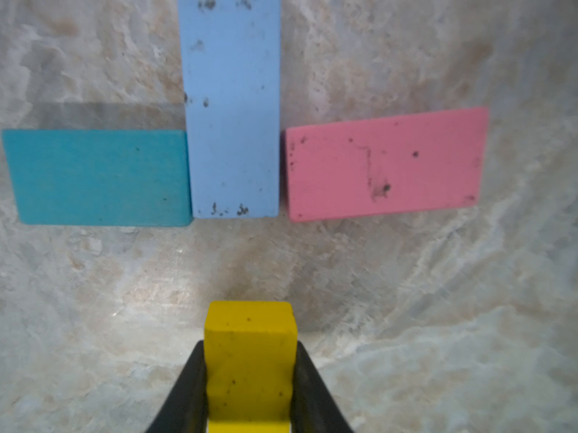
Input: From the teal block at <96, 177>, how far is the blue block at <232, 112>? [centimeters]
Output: 4.8 centimeters
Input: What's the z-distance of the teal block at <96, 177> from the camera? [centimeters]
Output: 7.0 centimeters
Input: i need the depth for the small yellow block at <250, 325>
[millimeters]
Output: 77 millimeters
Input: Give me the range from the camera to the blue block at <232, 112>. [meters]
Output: 0.073 meters
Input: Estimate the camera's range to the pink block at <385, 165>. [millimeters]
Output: 82 millimeters
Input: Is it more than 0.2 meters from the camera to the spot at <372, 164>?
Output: Nope
